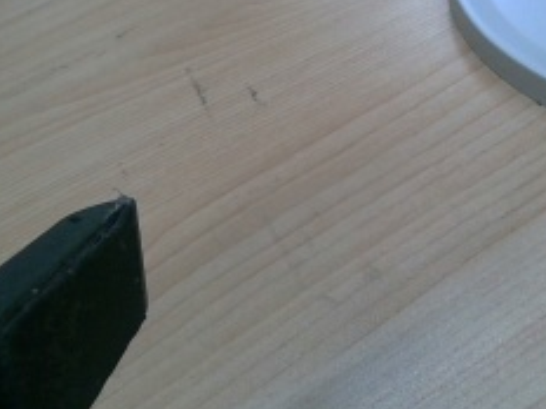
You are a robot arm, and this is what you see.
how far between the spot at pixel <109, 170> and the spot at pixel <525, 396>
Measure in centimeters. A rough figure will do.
Just about 17 centimeters.
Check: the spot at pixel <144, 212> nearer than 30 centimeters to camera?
yes
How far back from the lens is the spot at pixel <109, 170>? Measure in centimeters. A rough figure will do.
21 centimeters from the camera.
